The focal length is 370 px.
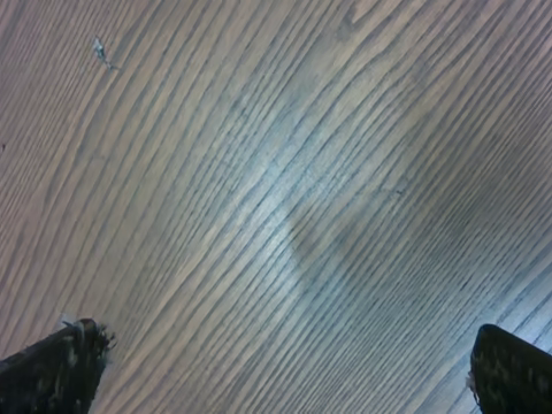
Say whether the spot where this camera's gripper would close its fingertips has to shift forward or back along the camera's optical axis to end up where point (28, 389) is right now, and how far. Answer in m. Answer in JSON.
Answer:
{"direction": "back", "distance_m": 0.027}

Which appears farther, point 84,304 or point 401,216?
point 84,304

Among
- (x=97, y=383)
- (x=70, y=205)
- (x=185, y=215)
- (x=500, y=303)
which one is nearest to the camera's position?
(x=97, y=383)

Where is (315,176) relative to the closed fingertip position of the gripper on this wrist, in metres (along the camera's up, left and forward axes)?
(0.053, -0.020, 0.130)

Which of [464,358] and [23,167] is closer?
[464,358]

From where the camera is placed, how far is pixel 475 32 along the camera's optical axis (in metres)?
0.197

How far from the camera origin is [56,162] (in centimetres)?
27.1

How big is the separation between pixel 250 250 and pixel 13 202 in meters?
0.186

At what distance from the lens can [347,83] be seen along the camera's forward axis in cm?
21.6

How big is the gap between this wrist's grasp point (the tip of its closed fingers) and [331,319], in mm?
143

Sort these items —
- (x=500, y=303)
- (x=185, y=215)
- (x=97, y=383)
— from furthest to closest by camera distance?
(x=185, y=215)
(x=500, y=303)
(x=97, y=383)

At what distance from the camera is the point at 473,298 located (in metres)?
0.208

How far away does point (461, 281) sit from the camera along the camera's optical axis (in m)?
0.209

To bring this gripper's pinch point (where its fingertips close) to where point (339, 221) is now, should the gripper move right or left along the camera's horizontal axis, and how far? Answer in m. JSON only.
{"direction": "right", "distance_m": 0.034}

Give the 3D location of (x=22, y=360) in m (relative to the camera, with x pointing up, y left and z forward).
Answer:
(-0.029, 0.048, 0.073)

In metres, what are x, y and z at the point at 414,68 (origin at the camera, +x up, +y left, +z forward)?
(0.078, -0.078, 0.206)

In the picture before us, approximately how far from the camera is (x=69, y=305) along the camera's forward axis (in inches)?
10.95

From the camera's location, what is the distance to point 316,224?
0.227m

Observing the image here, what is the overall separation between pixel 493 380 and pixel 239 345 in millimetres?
186

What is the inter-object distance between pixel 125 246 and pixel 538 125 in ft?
0.867

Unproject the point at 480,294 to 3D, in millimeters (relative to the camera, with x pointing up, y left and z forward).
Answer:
(-50, -117, 207)

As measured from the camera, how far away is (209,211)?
244 millimetres

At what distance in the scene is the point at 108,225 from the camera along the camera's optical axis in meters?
0.264

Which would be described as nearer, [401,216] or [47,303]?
[401,216]

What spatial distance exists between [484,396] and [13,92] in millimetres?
331

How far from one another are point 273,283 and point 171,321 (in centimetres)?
7.8

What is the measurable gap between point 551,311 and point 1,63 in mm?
393
